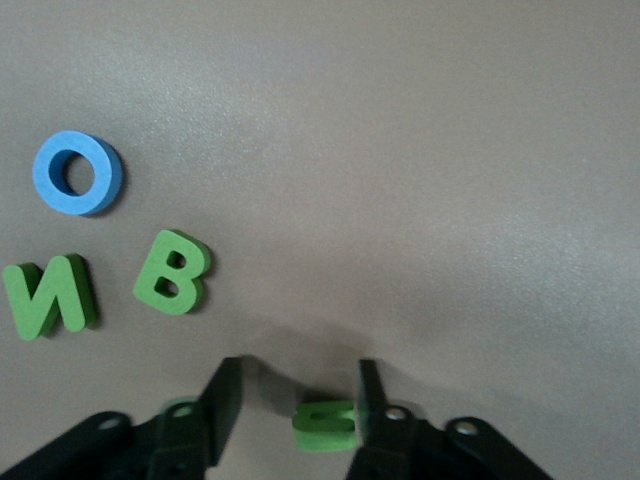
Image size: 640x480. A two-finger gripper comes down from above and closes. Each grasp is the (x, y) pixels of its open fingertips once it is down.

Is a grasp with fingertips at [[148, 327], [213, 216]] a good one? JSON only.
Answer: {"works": true}

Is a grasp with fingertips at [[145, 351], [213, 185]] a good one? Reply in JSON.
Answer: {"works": true}

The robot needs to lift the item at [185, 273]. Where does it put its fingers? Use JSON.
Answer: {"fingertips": [[128, 246], [232, 297]]}

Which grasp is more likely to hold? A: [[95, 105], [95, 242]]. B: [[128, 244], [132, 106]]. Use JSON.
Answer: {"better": "A", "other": "slips"}

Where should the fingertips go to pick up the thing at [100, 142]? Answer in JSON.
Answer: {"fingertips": [[0, 141], [164, 208]]}

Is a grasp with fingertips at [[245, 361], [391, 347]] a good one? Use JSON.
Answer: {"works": false, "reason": "misses"}

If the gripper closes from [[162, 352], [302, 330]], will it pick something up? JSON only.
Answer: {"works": false, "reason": "misses"}

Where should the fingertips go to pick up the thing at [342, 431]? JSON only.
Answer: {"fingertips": [[323, 378], [326, 457]]}

